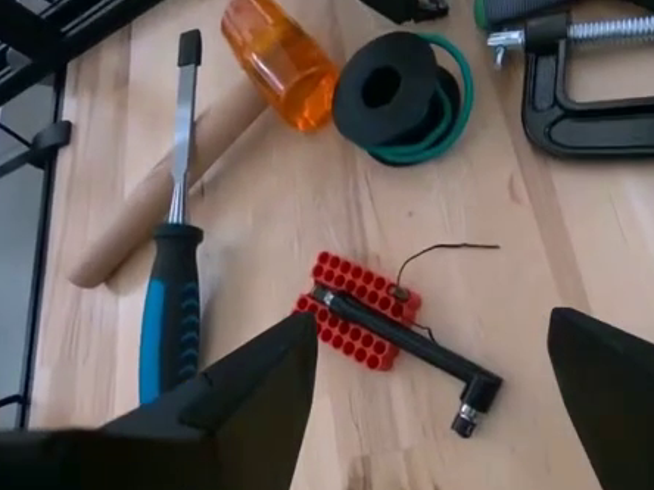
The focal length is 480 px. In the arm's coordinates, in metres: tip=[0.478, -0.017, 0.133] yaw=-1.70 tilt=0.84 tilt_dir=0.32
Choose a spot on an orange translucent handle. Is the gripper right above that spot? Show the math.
Orange translucent handle: at (277, 58)
Where the gripper would land: (534, 387)
Offset right in the picture ≈ -0.125 m
Offset up in the picture ≈ 0.200 m
Picture right, in the arm's axes = (cos(yaw), sin(yaw)) = (cos(-1.70), sin(-1.70)) = (-0.129, -0.992)
Picture up, in the arm's axes = (-sin(yaw), cos(yaw)) = (0.992, -0.129)
Move = offset right · picture right + offset up · picture up = -0.125 · (-0.129, -0.992) + 0.200 · (0.992, -0.129) = (0.215, 0.098) m
Target = tip + move = (0.478, -0.017) + (0.215, 0.098) = (0.693, 0.081) m
Distance to move = √(0.215² + 0.098²) = 0.236 m
Lined up (within 0.02 m)? 0.236 ≥ 0.02, so no
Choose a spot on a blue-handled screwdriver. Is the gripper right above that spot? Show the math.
Blue-handled screwdriver: at (170, 309)
Where the gripper would land: (534, 387)
Offset right in the picture ≈ -0.205 m
Offset up in the picture ≈ 0.051 m
Picture right, in the arm's axes = (cos(yaw), sin(yaw)) = (cos(-1.70), sin(-1.70)) = (-0.129, -0.992)
Picture up, in the arm's axes = (-sin(yaw), cos(yaw)) = (0.992, -0.129)
Move = offset right · picture right + offset up · picture up = -0.205 · (-0.129, -0.992) + 0.051 · (0.992, -0.129) = (0.077, 0.197) m
Target = tip + move = (0.478, -0.017) + (0.077, 0.197) = (0.555, 0.180) m
Distance to move = √(0.077² + 0.197²) = 0.212 m
Lined up (within 0.02 m)? 0.212 ≥ 0.02, so no
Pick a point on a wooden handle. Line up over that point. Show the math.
Wooden handle: at (158, 197)
Where the gripper would land: (534, 387)
Offset right in the picture ≈ -0.247 m
Offset up in the picture ≈ 0.141 m
Picture right, in the arm's axes = (cos(yaw), sin(yaw)) = (cos(-1.70), sin(-1.70)) = (-0.129, -0.992)
Picture up, in the arm's axes = (-sin(yaw), cos(yaw)) = (0.992, -0.129)
Move = offset right · picture right + offset up · picture up = -0.247 · (-0.129, -0.992) + 0.141 · (0.992, -0.129) = (0.172, 0.227) m
Target = tip + move = (0.478, -0.017) + (0.172, 0.227) = (0.650, 0.210) m
Distance to move = √(0.172² + 0.227²) = 0.285 m
Lined up before moving (within 0.02 m)? 0.285 ≥ 0.02, so no
